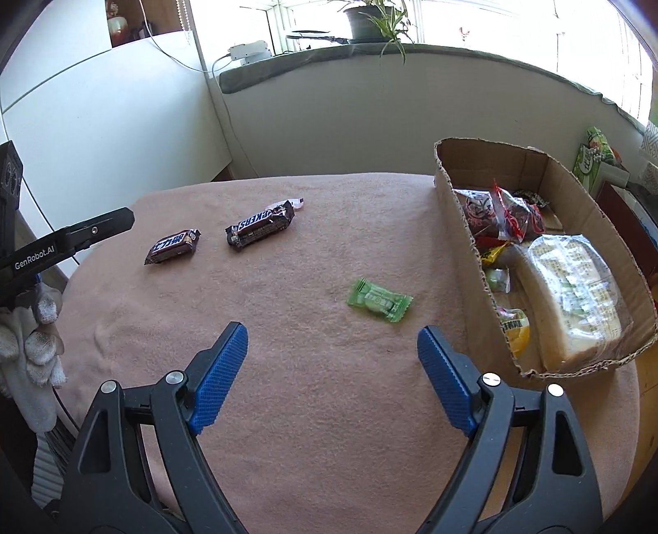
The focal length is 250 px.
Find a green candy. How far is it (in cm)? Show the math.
Pixel: (378, 299)
Opposite edges: (374, 314), (384, 287)
Apparent size = sqrt((384 - 374)**2 + (314 - 287)**2) = 29 px
True size ~ 2.2 cm
Distance from the camera = focal length * true size / apparent size = 250 * 2.2 / 29 = 19.0 cm
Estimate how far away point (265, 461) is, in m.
0.116
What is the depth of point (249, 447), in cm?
12.3
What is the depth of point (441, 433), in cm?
11.4
